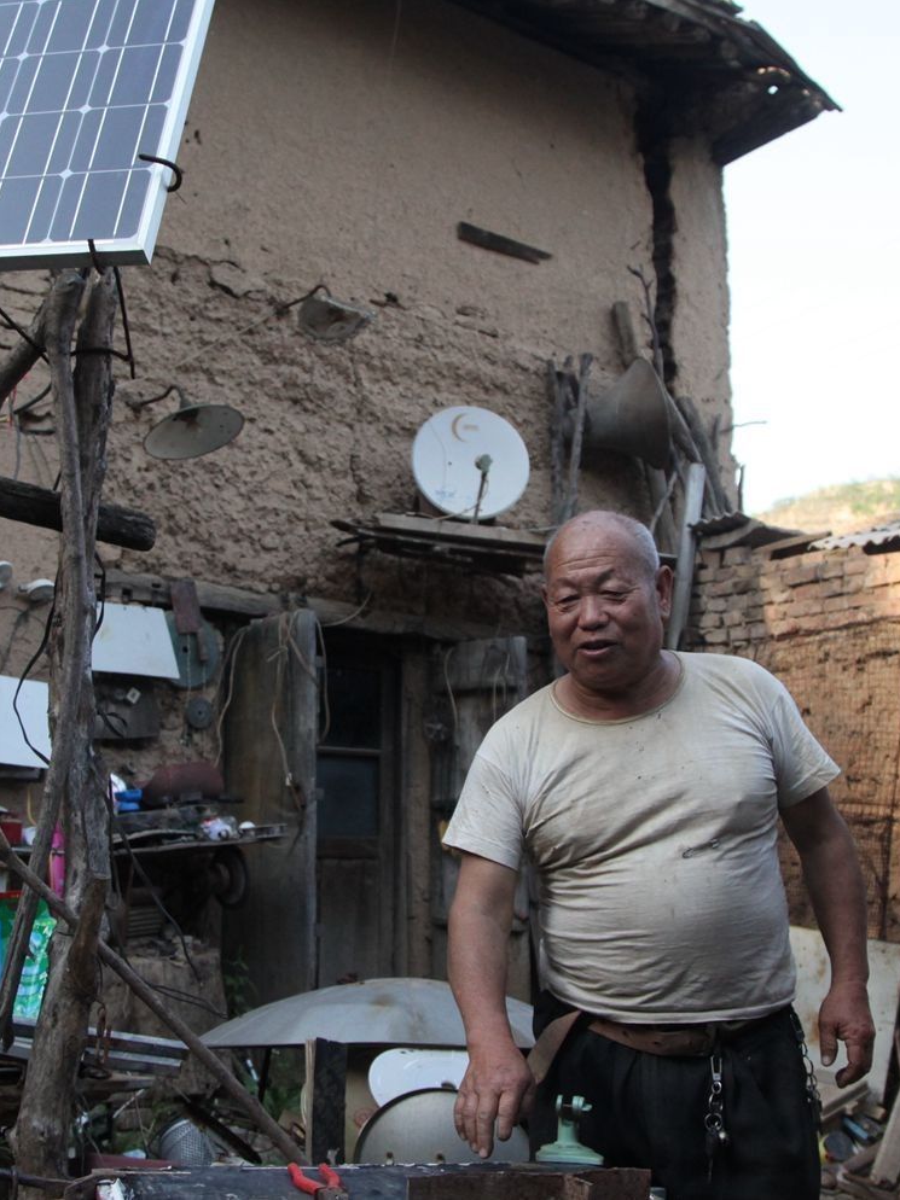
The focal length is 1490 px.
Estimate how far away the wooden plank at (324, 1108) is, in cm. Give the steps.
Opposite edges: (325, 1039), (322, 1163)
True size ≈ 25.1 cm
Apparent size = √((325 − 322)² + (1163 − 1039)²) = 124 px
Distance = focal length × true size ÷ apparent size = 1490 × 25.1 ÷ 124 = 301.6 cm
